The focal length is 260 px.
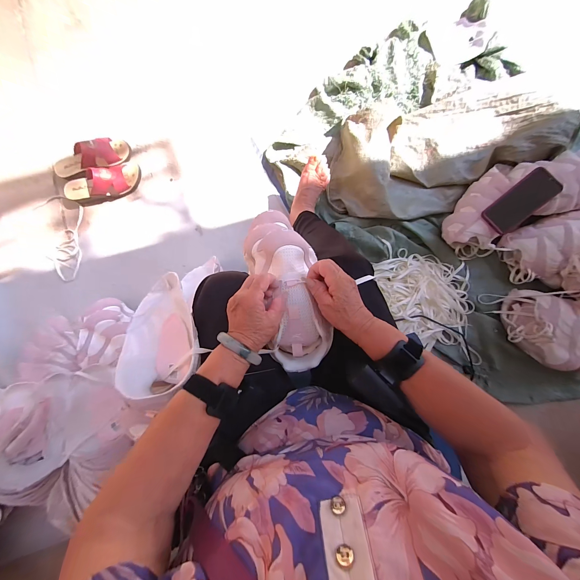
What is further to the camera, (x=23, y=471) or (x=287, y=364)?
(x=23, y=471)

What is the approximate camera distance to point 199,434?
0.279m

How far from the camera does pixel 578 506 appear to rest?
19.6cm

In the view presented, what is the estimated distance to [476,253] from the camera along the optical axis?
30.29 inches

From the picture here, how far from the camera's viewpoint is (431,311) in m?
0.743

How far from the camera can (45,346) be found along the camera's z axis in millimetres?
633

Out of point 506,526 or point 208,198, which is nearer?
point 506,526

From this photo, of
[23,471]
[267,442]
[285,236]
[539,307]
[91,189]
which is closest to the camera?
[267,442]

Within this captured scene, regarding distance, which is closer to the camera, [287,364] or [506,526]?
[506,526]

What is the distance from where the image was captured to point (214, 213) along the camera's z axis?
2.620ft

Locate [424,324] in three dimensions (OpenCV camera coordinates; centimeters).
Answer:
(38.3, 9.9, 73.0)

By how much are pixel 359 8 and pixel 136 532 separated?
133.2cm

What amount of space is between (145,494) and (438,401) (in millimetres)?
309

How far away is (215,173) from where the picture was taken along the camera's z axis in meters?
0.815

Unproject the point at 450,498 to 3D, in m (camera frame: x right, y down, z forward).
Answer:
(0.127, 0.165, 0.203)

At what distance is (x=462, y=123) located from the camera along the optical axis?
0.767m

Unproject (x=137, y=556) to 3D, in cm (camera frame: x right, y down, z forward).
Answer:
(-12.3, 21.6, 20.8)

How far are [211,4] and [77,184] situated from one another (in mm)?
743

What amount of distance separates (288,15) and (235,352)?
43.75 inches

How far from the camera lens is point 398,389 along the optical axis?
32.7cm

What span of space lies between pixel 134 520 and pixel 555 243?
1013 millimetres

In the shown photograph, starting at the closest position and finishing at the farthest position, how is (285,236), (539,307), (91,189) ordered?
1. (285,236)
2. (539,307)
3. (91,189)

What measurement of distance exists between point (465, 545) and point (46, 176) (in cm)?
121.8
